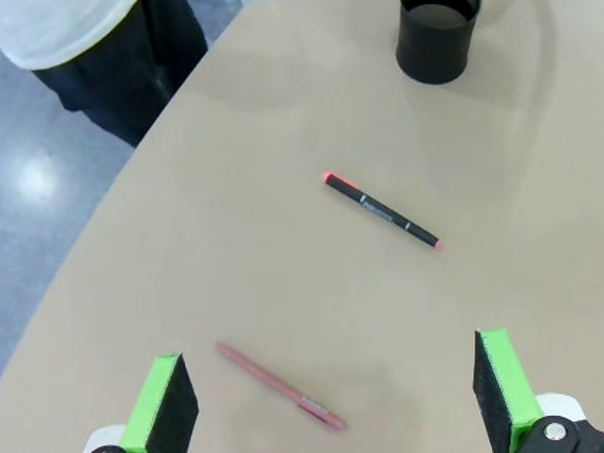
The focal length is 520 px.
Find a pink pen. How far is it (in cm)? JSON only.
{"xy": [280, 384], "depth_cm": 46.5}
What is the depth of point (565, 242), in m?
0.490
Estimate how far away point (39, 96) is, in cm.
181.5
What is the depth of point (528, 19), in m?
0.584
